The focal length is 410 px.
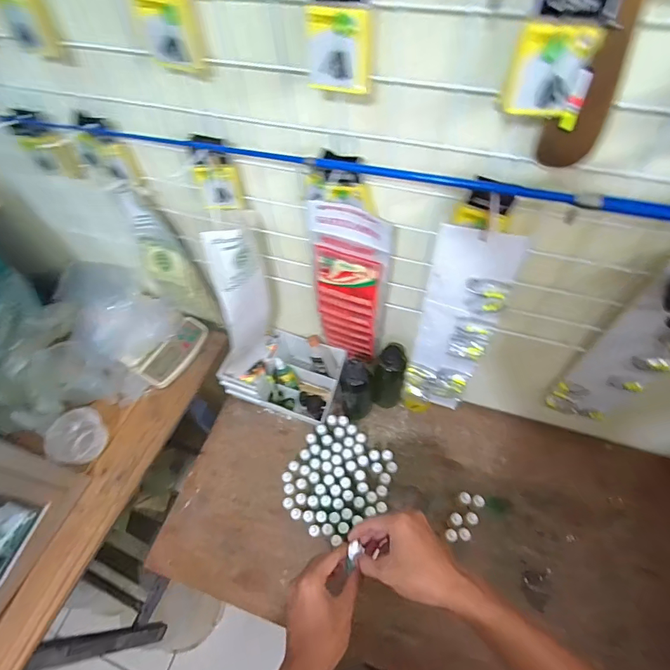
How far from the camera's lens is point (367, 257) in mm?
567

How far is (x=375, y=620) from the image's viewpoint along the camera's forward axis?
68.4cm

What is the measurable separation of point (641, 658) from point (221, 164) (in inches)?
37.23

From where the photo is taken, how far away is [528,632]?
1.327ft

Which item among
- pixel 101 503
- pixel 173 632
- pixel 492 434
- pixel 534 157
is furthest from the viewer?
pixel 173 632

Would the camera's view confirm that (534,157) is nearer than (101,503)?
Yes

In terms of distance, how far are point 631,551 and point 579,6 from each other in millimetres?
811

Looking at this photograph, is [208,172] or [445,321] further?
[445,321]

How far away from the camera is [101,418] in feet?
2.575

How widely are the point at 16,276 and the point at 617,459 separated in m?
1.200

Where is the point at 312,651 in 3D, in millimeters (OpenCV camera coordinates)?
(-25, 349, 453)

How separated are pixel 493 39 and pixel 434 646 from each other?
0.798 m

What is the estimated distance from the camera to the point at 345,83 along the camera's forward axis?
1.222 ft

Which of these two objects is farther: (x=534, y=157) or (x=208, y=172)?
(x=208, y=172)

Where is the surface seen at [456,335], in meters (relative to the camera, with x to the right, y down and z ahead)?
(0.178, 0.000, 0.601)

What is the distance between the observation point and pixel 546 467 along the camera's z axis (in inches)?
31.00

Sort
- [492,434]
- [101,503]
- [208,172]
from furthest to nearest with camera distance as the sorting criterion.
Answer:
[492,434], [101,503], [208,172]

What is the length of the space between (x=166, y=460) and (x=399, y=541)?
0.913 metres

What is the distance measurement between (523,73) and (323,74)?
16.8 cm

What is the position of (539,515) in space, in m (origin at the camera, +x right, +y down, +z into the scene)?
(0.375, 0.330, 0.752)

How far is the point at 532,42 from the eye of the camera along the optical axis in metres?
0.310

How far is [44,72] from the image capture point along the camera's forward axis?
19.78 inches

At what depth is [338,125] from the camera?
0.447m
